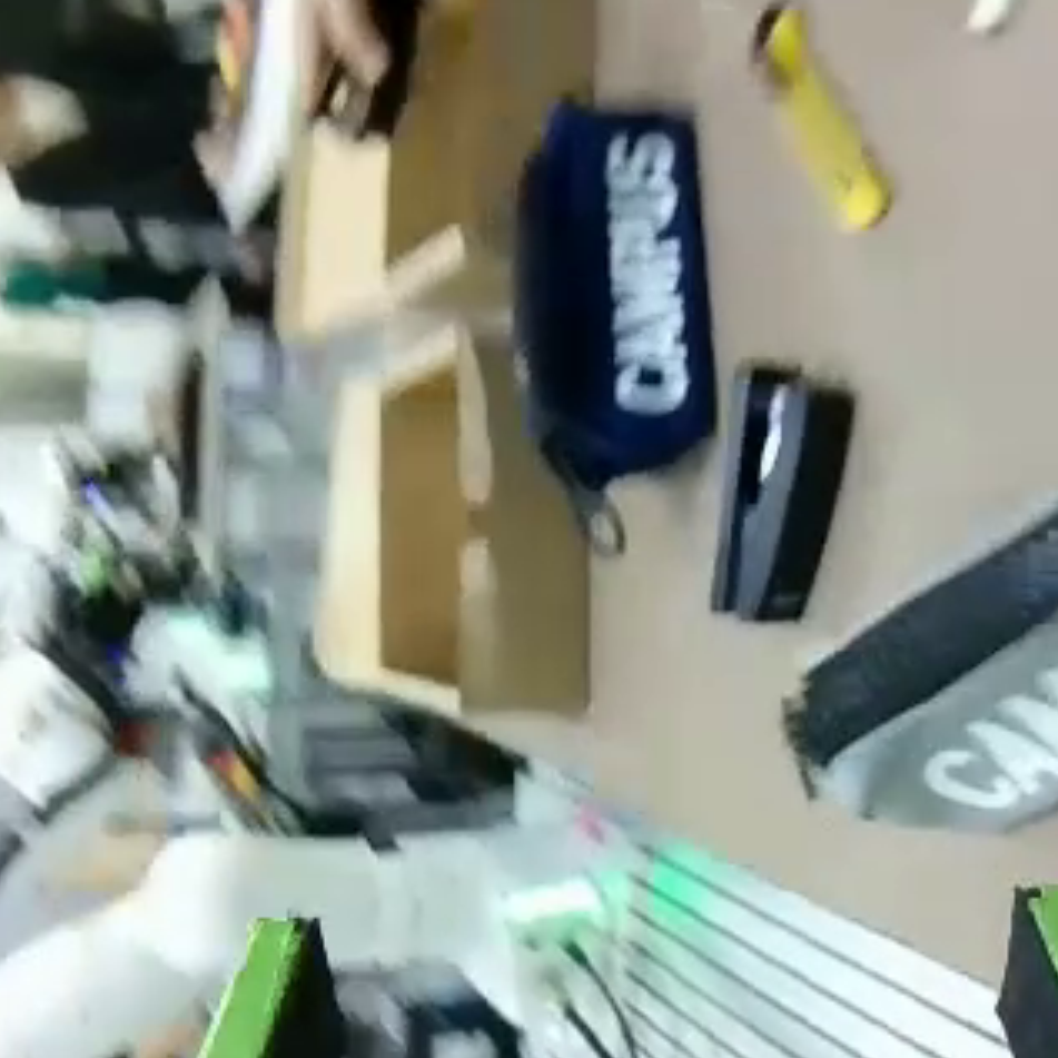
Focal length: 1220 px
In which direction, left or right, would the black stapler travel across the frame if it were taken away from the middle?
right
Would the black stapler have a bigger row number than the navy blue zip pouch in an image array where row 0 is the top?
yes
